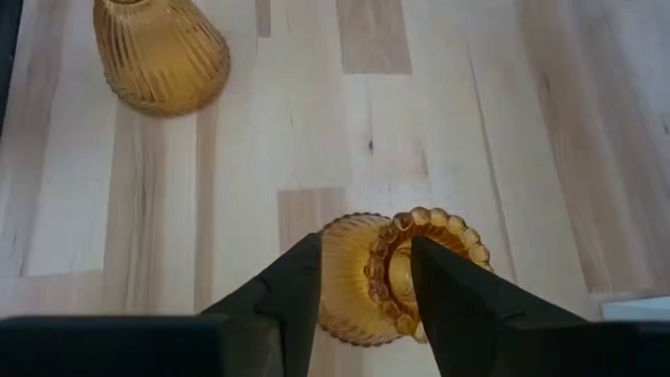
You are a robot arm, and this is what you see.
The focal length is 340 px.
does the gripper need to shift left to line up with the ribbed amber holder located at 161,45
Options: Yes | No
Yes
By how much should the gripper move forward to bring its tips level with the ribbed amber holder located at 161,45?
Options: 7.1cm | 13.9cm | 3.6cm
7.1cm
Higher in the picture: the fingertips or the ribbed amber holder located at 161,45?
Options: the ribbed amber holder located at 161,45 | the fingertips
the ribbed amber holder located at 161,45
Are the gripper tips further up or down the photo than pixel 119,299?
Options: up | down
up
